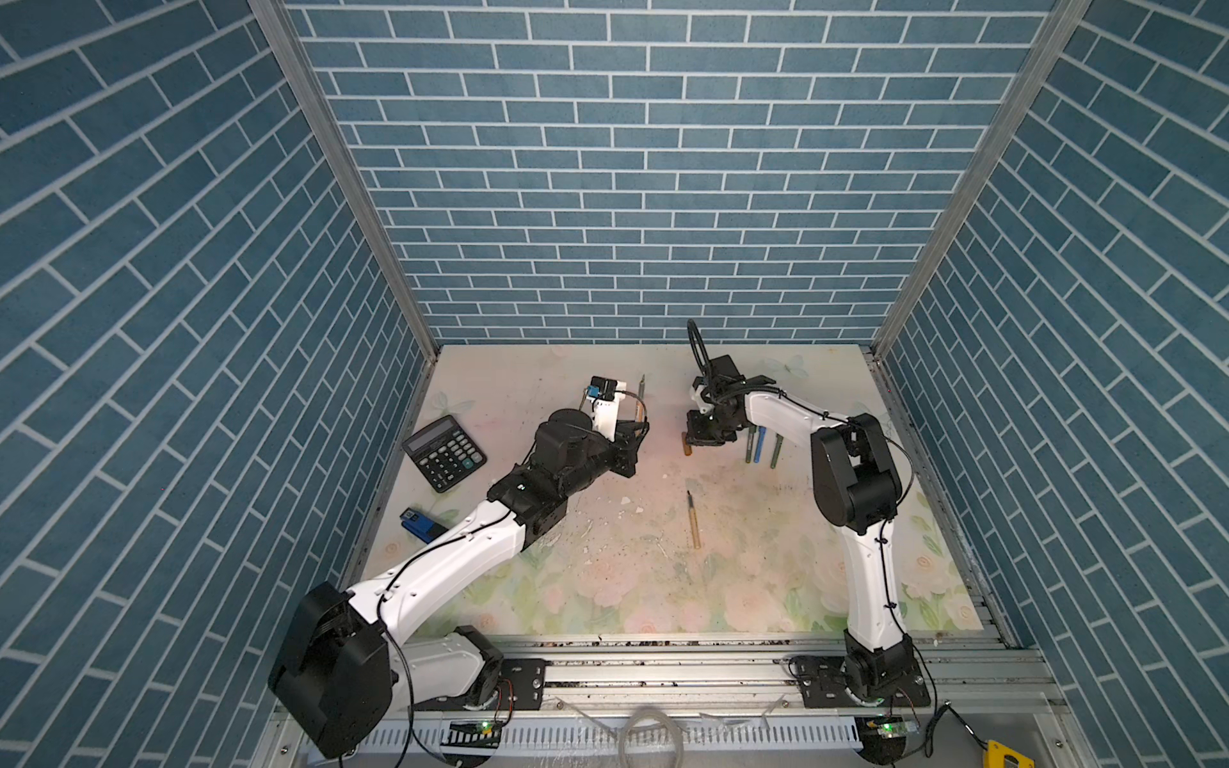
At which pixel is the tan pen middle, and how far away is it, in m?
(691, 507), 0.949 m
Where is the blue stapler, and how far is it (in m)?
(413, 521), 0.892 m
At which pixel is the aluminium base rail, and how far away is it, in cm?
(653, 696), 74.6 cm
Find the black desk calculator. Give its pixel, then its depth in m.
(442, 451), 1.007 m
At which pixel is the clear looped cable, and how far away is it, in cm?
(661, 714), 74.0 cm
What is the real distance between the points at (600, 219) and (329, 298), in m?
0.535
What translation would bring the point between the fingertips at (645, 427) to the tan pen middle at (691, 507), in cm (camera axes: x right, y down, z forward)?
9.5, 17.6, 17.2
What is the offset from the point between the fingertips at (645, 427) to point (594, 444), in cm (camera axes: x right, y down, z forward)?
-7.4, 1.7, -9.9
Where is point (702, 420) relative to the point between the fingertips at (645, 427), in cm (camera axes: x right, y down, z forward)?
11.5, -0.2, 15.9
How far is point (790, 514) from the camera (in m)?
0.948
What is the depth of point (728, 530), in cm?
92.6
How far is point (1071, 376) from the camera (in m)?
0.726
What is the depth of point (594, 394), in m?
0.664
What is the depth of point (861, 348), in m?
1.255
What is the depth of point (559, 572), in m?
0.874
